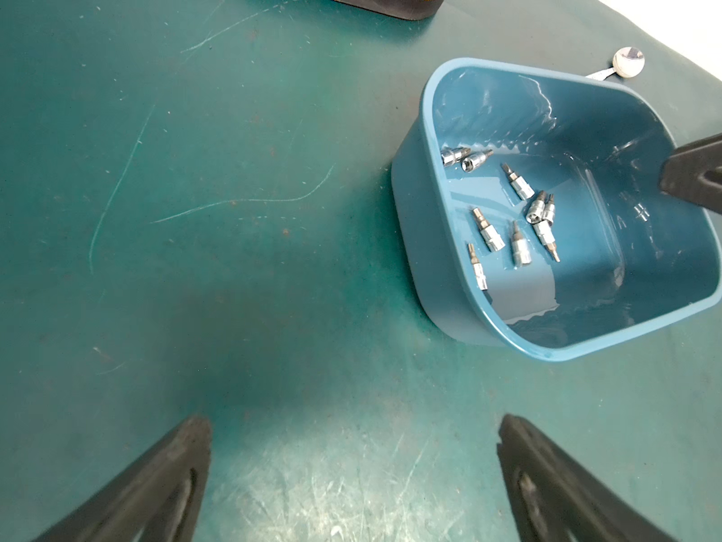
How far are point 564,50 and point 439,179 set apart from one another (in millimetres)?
341

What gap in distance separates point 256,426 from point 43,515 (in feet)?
0.264

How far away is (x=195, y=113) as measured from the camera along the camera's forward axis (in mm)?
174

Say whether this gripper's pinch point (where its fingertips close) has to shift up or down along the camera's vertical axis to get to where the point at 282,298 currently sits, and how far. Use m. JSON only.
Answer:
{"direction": "up", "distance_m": 0.034}

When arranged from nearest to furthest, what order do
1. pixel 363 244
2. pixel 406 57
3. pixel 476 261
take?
pixel 363 244, pixel 476 261, pixel 406 57

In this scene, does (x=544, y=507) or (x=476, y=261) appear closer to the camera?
(x=544, y=507)

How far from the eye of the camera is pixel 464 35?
0.283 meters

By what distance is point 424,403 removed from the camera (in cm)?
18.4

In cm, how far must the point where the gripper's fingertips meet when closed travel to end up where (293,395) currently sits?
7.2

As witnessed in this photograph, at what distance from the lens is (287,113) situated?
0.196 meters

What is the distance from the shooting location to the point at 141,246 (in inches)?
5.87

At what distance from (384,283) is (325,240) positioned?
0.044 meters

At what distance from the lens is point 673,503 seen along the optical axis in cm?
23.7

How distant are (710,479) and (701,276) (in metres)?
0.166

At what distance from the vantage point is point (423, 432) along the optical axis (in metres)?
0.179

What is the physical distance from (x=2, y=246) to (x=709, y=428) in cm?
50.6

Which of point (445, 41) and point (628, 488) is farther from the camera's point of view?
point (445, 41)

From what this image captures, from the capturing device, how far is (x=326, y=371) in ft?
0.549

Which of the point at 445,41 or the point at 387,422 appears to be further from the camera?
the point at 445,41

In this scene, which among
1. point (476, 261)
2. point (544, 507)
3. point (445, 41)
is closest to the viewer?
point (544, 507)

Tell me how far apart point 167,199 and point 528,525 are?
19.1 centimetres

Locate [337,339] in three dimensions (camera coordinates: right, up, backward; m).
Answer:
(-0.014, -0.036, -0.174)

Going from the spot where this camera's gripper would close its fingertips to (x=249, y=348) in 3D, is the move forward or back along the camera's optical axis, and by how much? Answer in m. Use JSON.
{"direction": "forward", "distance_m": 0.060}

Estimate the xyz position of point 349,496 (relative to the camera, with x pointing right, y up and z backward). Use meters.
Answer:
(-0.006, -0.108, -0.157)

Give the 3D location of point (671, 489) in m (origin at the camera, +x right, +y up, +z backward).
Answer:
(0.239, -0.158, -0.240)

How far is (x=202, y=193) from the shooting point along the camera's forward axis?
0.166 meters

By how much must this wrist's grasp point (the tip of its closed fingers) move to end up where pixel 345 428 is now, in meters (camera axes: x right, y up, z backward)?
(-0.007, -0.031, -0.068)
